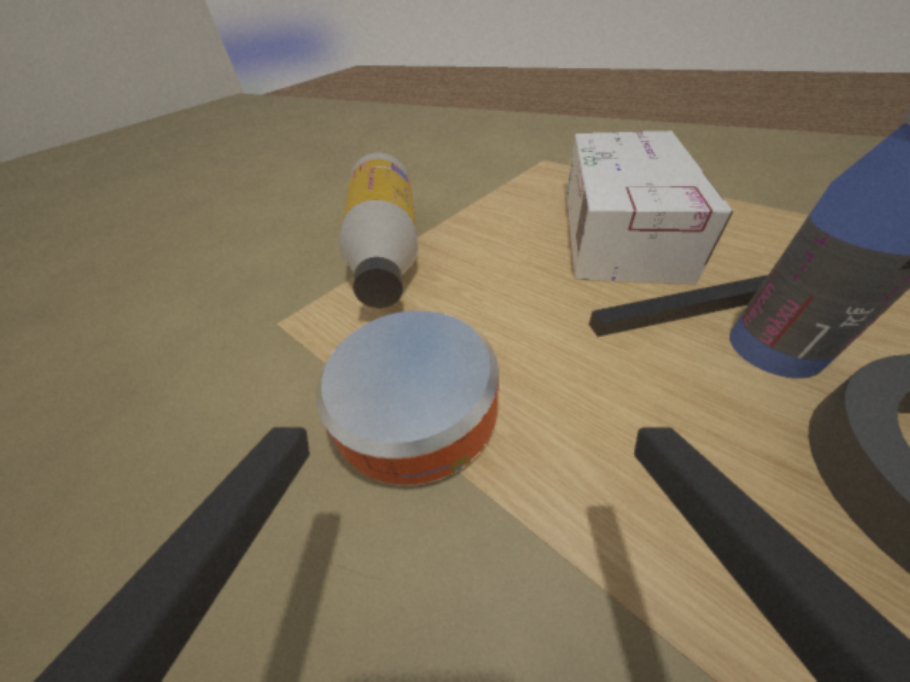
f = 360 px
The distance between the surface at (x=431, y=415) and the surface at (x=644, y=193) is 20 cm.
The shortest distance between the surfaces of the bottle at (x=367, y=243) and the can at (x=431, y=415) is 3 cm.
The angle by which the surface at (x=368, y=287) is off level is 90 deg.
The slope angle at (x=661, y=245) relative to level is 90 deg.
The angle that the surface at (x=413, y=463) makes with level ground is 89 deg.
